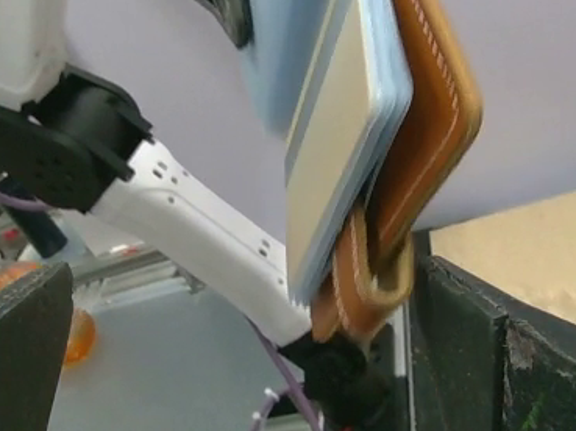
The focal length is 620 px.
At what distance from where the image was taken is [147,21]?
699 millimetres

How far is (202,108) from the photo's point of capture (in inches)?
29.97

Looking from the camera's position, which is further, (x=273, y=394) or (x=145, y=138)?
(x=273, y=394)

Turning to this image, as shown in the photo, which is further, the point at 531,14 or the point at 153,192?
the point at 531,14

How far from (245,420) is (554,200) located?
426mm

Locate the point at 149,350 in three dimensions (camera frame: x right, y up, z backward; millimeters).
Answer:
(-189, -183, -824)

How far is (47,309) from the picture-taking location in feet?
0.419

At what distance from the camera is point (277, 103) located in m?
0.194

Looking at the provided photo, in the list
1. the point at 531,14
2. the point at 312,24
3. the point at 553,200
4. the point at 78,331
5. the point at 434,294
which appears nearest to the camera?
the point at 434,294

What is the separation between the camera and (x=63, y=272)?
13.9 cm

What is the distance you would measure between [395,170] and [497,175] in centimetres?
67.1

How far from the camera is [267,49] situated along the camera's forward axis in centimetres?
18.9

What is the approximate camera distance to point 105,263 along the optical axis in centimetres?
100.2

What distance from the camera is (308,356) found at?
1.711ft

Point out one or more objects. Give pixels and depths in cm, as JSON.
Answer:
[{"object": "holder", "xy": [434, 92], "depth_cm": 11.3}]

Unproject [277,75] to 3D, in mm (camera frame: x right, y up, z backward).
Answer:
(-4, 43, -188)

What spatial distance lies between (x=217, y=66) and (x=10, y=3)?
0.375m

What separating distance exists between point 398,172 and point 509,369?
0.044m
